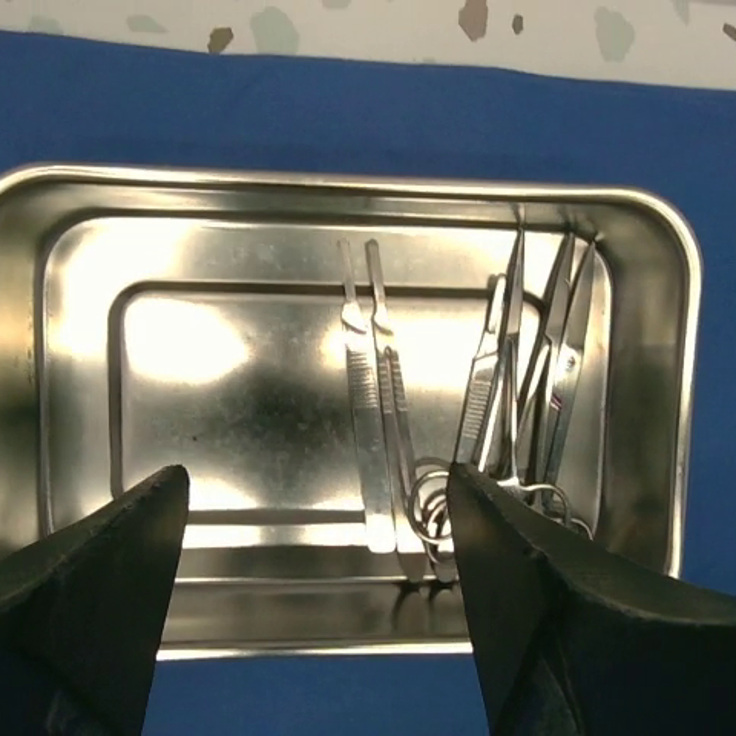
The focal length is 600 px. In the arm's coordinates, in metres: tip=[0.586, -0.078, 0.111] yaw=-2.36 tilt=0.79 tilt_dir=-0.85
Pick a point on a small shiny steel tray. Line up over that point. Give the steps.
Small shiny steel tray: pixel (149, 313)
Spot straight below the gripper: (311, 422)
Error right in the image ≈ -0.063 m
Error up in the image ≈ 0.043 m
Image right, in the arm's axes = (cos(yaw), sin(yaw)) = (cos(-2.36), sin(-2.36)) = (-0.710, -0.704)
Image up, in the arm's axes = (-sin(yaw), cos(yaw)) = (0.704, -0.710)
Move = error right · image right + error up · image up = -0.063 · (-0.710, -0.704) + 0.043 · (0.704, -0.710) = (0.075, 0.014) m
New position = tip + move = (0.586, -0.078) + (0.075, 0.014) = (0.661, -0.064) m
Length of the move = √(0.075² + 0.014²) = 0.076 m
Lined up before moving (within 0.02 m)? 0.076 ≥ 0.02, so no
